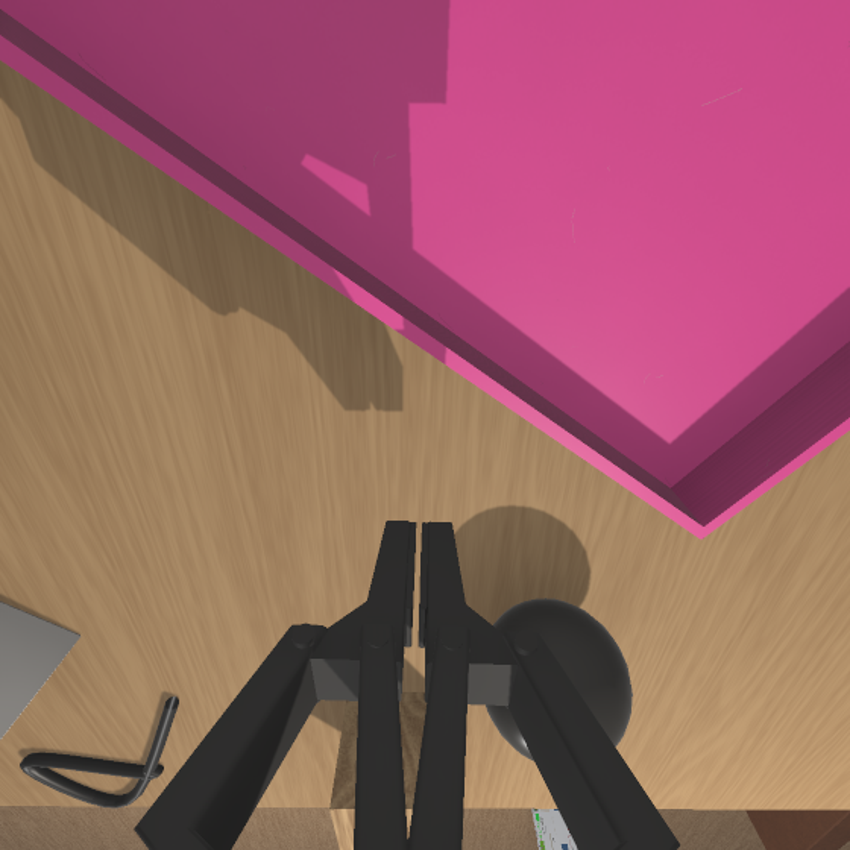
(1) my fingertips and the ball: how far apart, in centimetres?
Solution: 7.5 cm.
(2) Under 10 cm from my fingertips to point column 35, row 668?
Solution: No.
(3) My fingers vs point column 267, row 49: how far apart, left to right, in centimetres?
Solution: Left: 3.4 cm.
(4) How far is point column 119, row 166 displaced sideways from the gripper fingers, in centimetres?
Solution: Left: 7.7 cm.
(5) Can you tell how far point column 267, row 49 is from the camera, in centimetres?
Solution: 9.5 cm.
